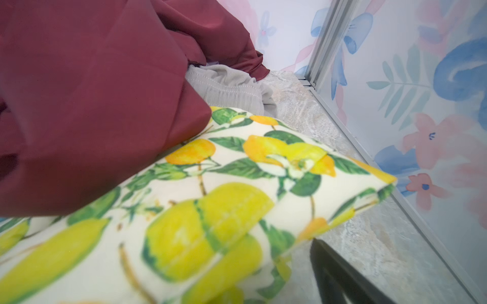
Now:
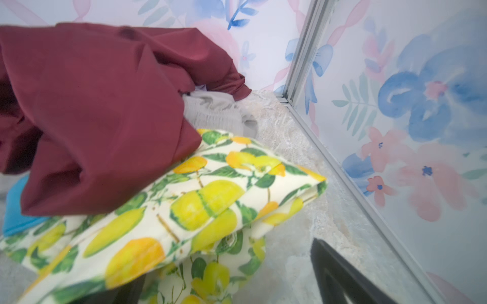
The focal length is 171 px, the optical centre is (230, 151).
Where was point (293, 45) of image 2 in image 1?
[321, 16]
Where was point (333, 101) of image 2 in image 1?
[368, 83]
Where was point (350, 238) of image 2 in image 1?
[392, 250]
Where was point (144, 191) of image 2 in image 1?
[121, 185]
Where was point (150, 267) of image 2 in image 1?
moved
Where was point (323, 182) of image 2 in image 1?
[390, 185]
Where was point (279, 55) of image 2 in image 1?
[304, 29]
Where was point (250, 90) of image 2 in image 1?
[268, 71]
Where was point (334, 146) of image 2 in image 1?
[365, 136]
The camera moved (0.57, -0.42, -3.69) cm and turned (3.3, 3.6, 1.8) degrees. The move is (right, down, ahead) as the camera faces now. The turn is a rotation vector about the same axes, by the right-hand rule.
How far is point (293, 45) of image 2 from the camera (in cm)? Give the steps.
Same point in image 1: (321, 16)
Lens distortion: small, but non-square pixels can throw off triangulation
Depth by eye ≈ 43.3 cm
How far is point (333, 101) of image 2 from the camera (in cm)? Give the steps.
Same point in image 1: (368, 83)
Lens distortion: small
With the camera's turn undone = (368, 83) rotated by (-3.3, -3.6, -1.8) degrees = (347, 93)
Parallax in x = 347 - 333 = 14 px
Pixels from centre = 347 - 230 = 117 px
Depth = (focal length * move right - pixels from centre * move ahead) / parallax = (171 * 0.57 - 117 * (-3.69)) / 14 = (97.47 - (-431.73)) / 14 = 529.2 / 14 = 37.8 cm
